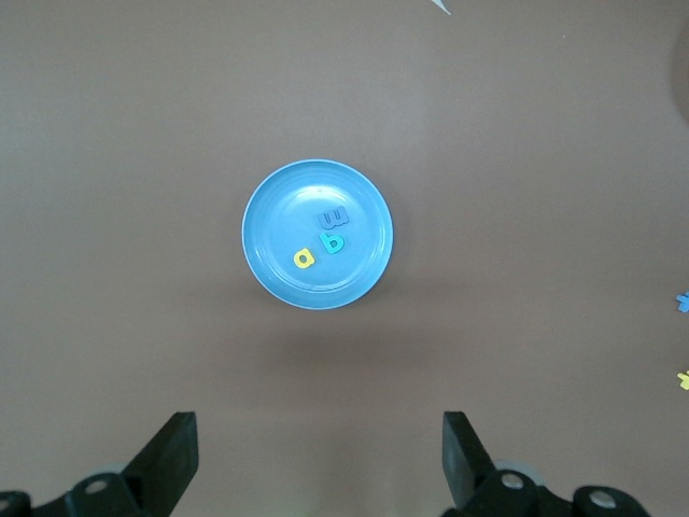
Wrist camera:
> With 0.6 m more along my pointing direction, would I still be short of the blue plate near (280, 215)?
no
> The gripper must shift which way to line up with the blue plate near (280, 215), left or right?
left
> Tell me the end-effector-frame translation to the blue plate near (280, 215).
0.080 m to the left, 0.090 m up and 0.403 m forward
